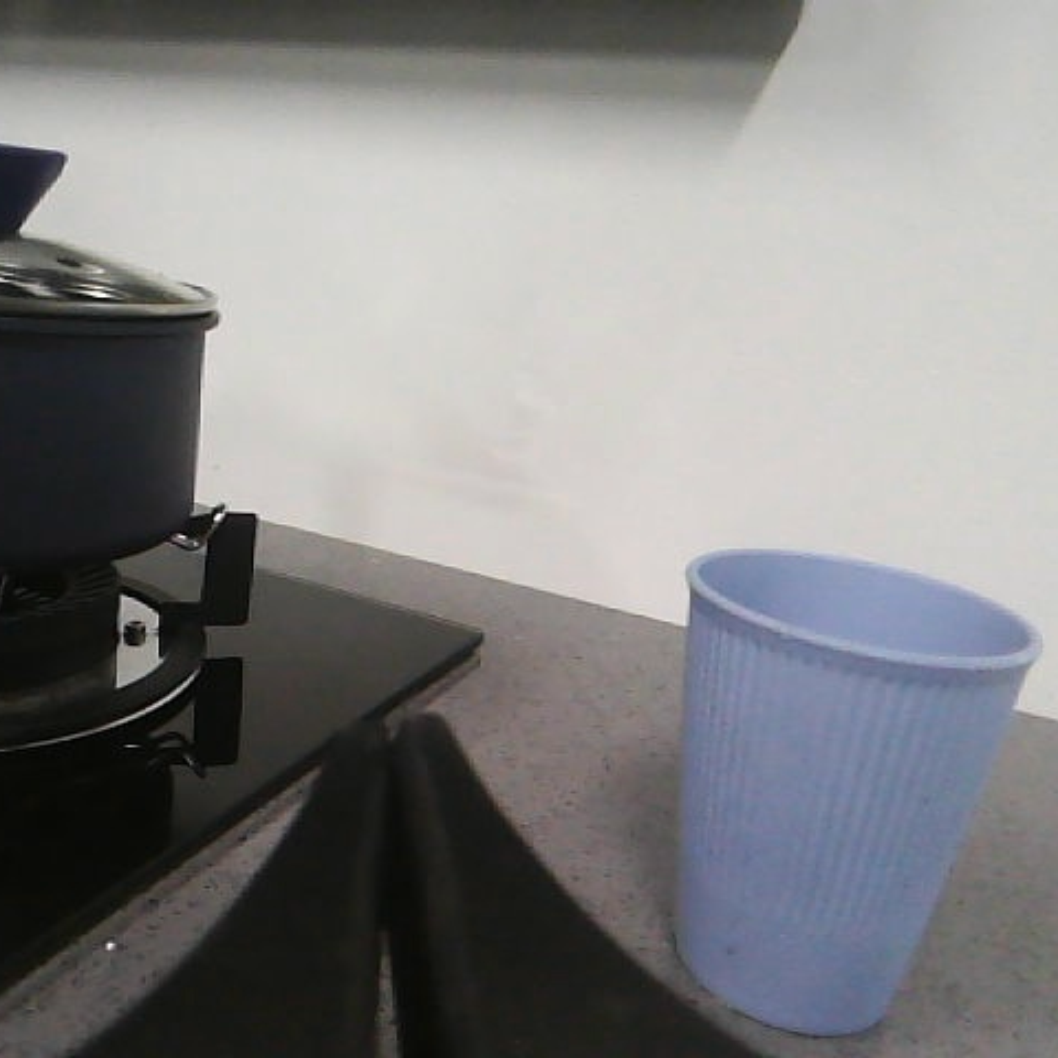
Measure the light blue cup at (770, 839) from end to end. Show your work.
Actual size ~ 12.3 cm
Endpoints: (710, 988), (881, 567)
Size in the image = sqrt((881 - 710)**2 + (988 - 567)**2) = 454 px
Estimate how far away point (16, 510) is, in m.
0.342
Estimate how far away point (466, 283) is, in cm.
59.9
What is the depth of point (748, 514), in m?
0.550
